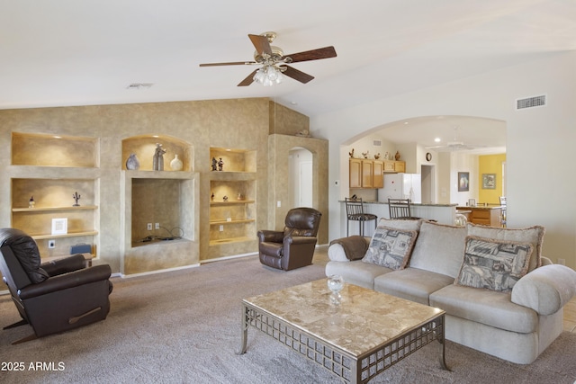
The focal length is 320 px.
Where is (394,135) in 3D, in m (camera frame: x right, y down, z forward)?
(3.00, -1.60, 9.11)

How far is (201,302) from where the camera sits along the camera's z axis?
12.8 feet

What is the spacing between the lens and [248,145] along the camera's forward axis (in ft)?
21.9

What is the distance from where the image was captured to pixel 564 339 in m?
2.90

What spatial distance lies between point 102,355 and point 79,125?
11.6 feet

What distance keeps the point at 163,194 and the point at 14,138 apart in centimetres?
223

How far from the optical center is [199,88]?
16.0 feet

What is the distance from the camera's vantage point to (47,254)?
15.5ft

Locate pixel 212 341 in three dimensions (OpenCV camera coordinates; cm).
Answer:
(-68, 135, 292)

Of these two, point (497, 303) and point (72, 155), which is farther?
point (72, 155)

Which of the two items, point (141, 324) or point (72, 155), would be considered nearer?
point (141, 324)

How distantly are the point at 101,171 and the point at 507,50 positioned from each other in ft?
20.1

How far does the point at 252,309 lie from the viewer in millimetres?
2580

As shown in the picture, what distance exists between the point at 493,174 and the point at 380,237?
9868 mm

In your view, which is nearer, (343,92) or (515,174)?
(515,174)

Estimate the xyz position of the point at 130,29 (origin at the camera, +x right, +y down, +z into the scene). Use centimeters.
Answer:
(-116, -120, 239)

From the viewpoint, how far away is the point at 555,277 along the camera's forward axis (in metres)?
2.54

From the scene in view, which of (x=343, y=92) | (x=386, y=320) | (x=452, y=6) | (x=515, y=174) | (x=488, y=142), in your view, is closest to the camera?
(x=386, y=320)

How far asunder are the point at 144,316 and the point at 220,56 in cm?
294

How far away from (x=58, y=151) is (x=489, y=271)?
5805mm

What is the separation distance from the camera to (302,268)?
18.1ft

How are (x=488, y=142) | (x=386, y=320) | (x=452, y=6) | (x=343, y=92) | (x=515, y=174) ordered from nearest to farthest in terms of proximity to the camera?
(x=386, y=320) → (x=452, y=6) → (x=515, y=174) → (x=343, y=92) → (x=488, y=142)

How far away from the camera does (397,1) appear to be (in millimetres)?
2955
